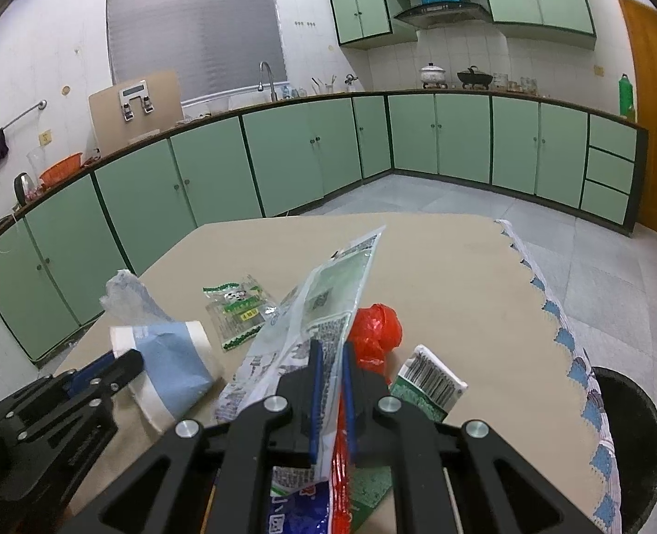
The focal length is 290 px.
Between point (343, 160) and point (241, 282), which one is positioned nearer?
point (241, 282)

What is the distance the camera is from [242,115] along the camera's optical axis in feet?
4.59

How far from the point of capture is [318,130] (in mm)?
1772

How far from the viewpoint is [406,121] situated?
6.818 ft

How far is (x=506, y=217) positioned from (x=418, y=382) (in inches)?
67.46

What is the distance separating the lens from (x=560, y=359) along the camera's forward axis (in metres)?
0.16

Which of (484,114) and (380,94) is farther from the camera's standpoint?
(380,94)

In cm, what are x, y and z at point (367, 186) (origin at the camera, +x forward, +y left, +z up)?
(220.7, -31.1, 65.0)

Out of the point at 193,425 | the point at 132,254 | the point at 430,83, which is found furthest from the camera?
the point at 430,83

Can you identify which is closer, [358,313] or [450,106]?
[358,313]

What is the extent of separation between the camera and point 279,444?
0.06 m

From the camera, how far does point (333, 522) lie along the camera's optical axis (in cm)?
7.6

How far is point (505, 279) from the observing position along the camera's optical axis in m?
0.25

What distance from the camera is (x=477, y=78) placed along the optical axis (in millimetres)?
1588

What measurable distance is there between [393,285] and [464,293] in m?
0.07

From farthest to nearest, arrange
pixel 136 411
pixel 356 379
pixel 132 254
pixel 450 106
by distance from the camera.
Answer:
pixel 450 106
pixel 132 254
pixel 136 411
pixel 356 379

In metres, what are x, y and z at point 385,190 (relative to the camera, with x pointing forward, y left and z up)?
(2.078, -0.428, 0.584)

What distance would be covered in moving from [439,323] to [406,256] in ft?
0.37

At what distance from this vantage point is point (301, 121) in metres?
1.66

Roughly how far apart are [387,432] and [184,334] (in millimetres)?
167

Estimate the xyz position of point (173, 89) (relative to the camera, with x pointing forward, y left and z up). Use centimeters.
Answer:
(123.6, 90.4, 104.8)

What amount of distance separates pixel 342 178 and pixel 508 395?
6.749 feet

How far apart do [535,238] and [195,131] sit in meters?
1.89
